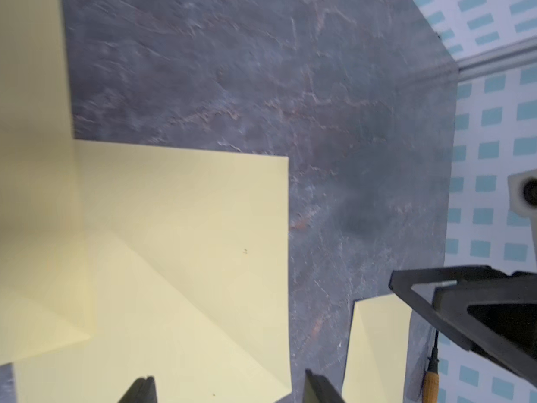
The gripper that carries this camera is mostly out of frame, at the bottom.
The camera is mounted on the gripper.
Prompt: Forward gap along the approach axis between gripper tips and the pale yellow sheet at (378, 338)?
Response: About 21.4 cm, forward only.

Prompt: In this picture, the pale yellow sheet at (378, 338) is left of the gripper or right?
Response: Pretty sure it's right.

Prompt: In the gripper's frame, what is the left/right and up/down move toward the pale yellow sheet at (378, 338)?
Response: It's 19.8 cm to the right and 19.5 cm down.

